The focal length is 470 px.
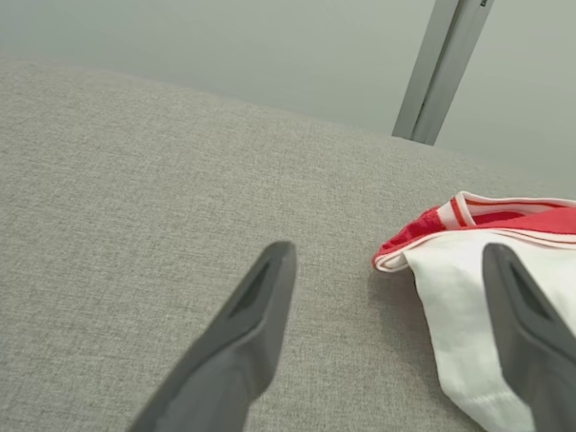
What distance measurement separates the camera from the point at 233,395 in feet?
0.245

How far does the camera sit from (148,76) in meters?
0.719

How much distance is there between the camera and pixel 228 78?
2.336 ft

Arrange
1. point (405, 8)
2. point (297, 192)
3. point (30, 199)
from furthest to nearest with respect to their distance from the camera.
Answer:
point (405, 8) → point (297, 192) → point (30, 199)

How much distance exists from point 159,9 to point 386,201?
49.8cm

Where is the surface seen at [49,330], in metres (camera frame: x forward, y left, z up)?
(0.201, 0.094, -0.046)

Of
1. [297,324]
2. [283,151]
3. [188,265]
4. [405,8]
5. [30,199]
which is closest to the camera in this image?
[297,324]

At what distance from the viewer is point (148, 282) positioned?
22.7cm

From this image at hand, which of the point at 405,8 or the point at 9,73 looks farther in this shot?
the point at 405,8

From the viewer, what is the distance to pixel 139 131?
339 mm

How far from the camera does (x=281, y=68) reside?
69.7 centimetres

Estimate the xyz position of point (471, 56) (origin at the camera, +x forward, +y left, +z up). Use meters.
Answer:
(0.664, -0.274, 0.242)

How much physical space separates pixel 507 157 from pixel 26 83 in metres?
0.681

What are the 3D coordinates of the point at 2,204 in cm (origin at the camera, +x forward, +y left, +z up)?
(25.7, 14.1, 0.6)

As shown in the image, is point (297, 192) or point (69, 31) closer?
point (297, 192)

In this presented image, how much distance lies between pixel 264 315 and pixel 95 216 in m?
0.198

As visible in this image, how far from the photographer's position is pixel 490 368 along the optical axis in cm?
17.7

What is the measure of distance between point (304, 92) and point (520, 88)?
0.339m

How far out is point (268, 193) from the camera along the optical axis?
0.987 feet

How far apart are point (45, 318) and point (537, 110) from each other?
2.422 feet

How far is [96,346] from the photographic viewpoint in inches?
7.79

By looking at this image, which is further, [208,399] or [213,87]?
[213,87]

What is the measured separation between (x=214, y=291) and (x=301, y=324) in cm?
4.4
